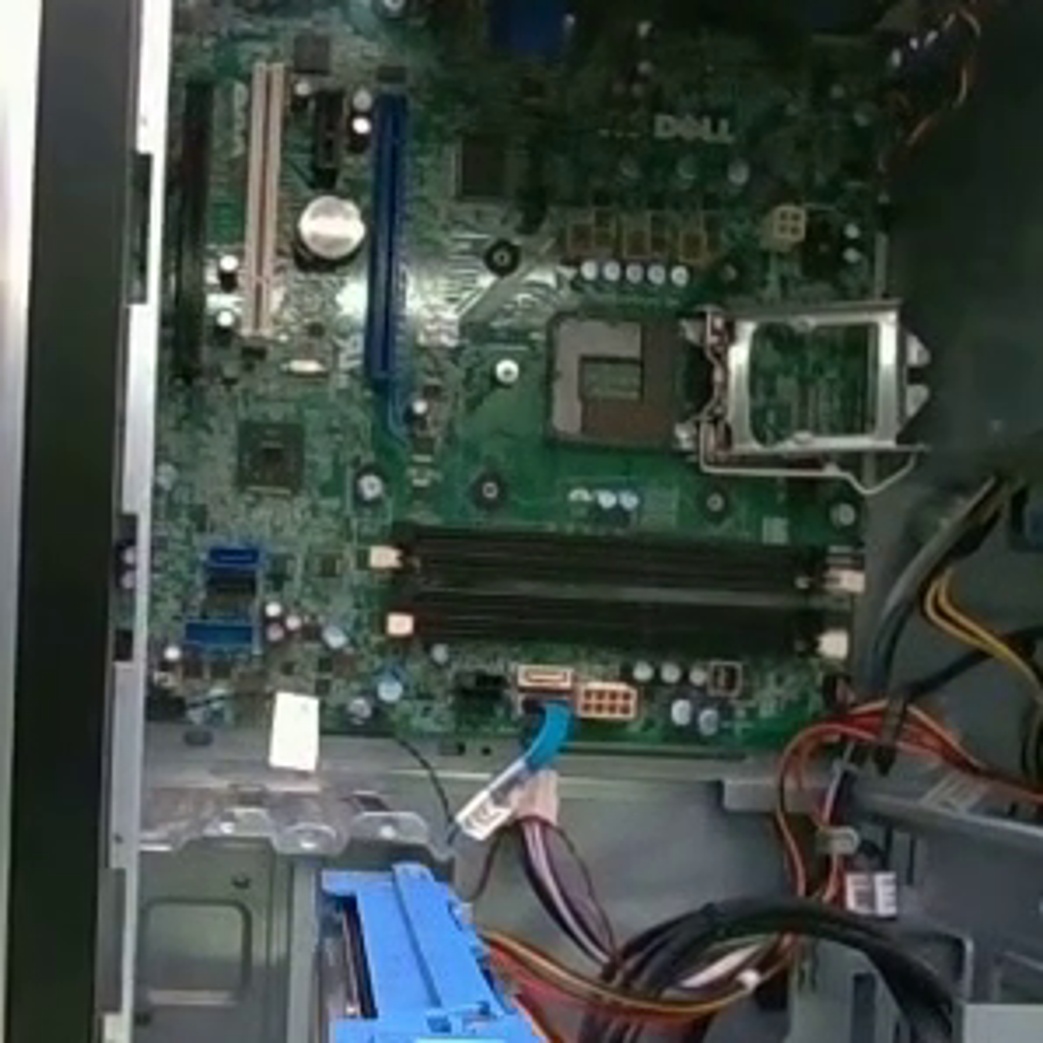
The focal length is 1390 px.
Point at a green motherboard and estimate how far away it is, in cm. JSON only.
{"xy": [463, 264], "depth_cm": 44.6}
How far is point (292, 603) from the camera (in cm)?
44.6
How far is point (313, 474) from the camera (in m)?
0.446
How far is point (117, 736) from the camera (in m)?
0.297
